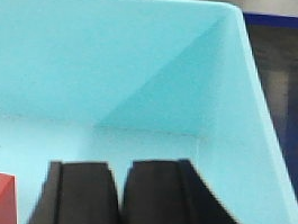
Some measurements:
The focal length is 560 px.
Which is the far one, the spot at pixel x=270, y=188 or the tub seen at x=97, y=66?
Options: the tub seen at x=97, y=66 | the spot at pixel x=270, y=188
the tub seen at x=97, y=66

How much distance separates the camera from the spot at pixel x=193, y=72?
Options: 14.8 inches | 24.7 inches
14.8 inches

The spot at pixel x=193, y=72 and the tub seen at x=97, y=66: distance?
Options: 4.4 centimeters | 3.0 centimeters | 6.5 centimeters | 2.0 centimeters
6.5 centimeters

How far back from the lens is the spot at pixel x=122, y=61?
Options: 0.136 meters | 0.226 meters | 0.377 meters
0.377 meters

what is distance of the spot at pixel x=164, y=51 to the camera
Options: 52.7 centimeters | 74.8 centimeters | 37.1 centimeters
37.1 centimeters

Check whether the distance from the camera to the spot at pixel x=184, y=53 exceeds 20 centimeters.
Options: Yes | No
Yes

